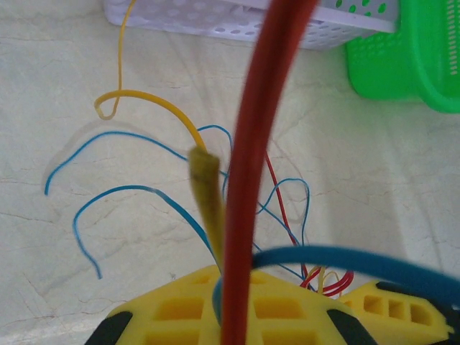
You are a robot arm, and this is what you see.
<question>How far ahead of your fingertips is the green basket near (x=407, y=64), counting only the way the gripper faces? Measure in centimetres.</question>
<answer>Roughly 19 cm.</answer>
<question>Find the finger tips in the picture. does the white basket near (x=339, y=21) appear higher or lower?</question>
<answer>The white basket near (x=339, y=21) is higher in the picture.</answer>
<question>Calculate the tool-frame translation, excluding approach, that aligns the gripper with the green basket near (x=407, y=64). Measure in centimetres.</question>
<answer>You'd move 16 cm right and 5 cm up.</answer>
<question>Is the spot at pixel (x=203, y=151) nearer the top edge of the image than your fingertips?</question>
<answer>Yes.</answer>
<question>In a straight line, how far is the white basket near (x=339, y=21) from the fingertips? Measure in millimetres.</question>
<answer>I estimate 217 mm.</answer>
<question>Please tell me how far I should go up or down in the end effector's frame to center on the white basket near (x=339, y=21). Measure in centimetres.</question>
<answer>Shift 8 cm up.</answer>
